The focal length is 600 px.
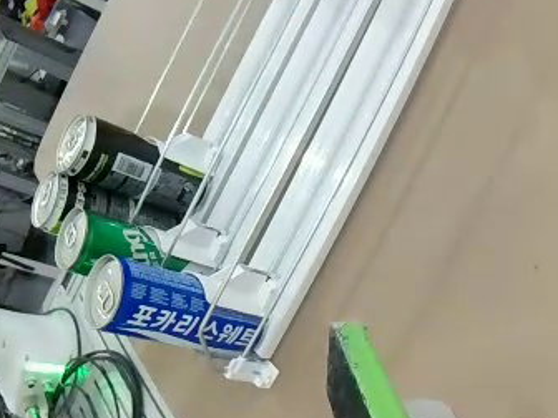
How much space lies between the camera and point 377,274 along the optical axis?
1.353 feet

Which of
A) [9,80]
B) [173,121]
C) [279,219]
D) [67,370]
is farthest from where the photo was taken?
[9,80]

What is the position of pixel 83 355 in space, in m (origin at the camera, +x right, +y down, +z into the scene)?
(-0.311, 0.241, 0.926)

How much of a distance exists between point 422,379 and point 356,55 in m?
0.256

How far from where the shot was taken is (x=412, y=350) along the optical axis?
1.226 ft

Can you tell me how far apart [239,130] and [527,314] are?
12.67 inches

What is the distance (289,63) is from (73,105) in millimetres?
527

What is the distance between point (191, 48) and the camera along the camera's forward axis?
0.692 metres

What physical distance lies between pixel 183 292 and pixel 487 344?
20.1cm

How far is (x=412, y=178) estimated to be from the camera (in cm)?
41.3

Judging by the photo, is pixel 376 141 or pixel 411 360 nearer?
pixel 411 360

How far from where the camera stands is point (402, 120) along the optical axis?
17.04 inches

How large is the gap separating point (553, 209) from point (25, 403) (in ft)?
2.945

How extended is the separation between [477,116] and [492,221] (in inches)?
2.90

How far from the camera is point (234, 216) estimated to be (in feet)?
1.731

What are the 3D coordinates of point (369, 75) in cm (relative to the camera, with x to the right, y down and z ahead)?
(7.2, -10.3, 46.0)

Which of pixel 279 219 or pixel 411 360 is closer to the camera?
pixel 411 360

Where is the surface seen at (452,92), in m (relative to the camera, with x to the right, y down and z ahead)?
(0.122, -0.080, 0.407)

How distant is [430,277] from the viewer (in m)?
0.380

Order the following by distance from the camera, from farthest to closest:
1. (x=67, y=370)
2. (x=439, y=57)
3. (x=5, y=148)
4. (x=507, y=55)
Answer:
(x=5, y=148)
(x=67, y=370)
(x=439, y=57)
(x=507, y=55)

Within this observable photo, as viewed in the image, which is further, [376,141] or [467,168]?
[376,141]

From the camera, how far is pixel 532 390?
0.309m

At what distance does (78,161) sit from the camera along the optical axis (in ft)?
1.569
